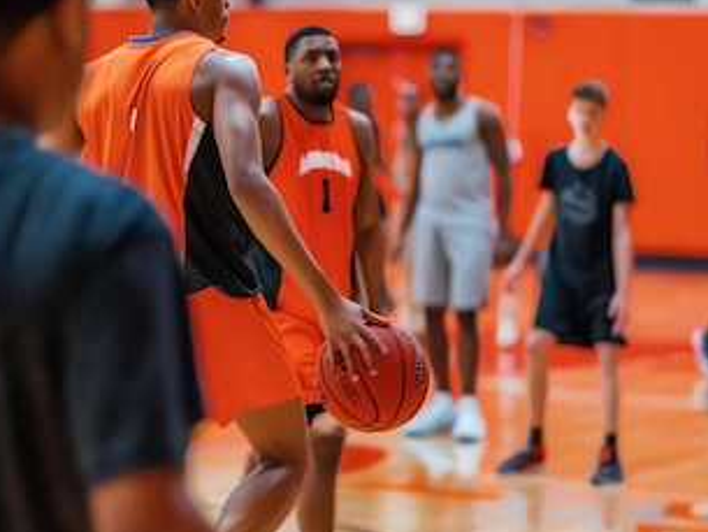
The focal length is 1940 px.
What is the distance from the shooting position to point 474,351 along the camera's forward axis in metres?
9.70

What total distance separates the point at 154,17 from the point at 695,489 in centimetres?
431

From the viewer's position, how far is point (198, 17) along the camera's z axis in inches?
195

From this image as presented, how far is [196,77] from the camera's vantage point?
4.77 m

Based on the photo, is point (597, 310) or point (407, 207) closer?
point (597, 310)

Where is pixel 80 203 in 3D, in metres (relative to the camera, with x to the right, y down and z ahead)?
(-0.26, -0.06, 1.82)

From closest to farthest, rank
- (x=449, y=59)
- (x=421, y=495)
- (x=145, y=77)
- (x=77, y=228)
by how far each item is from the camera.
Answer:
(x=77, y=228)
(x=145, y=77)
(x=421, y=495)
(x=449, y=59)

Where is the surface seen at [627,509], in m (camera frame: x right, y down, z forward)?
(1.12, 0.99, 7.97)

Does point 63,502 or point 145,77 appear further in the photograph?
point 145,77

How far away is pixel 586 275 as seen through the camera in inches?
343

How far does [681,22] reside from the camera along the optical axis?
19.3 m

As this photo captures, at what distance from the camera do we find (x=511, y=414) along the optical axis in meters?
10.5

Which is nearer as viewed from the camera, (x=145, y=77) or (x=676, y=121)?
(x=145, y=77)

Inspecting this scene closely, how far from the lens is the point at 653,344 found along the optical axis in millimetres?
13545

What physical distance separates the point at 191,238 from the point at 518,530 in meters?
2.91

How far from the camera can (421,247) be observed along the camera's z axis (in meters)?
10.1

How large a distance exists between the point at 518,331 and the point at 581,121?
555 cm

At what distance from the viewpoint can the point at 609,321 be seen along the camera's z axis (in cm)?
862

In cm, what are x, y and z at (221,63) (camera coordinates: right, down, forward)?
(-32, -49, 473)

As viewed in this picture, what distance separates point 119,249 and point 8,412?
0.63ft

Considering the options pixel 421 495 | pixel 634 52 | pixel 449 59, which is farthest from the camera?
pixel 634 52

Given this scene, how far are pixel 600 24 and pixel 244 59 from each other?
600 inches

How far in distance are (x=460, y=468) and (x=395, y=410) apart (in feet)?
13.0
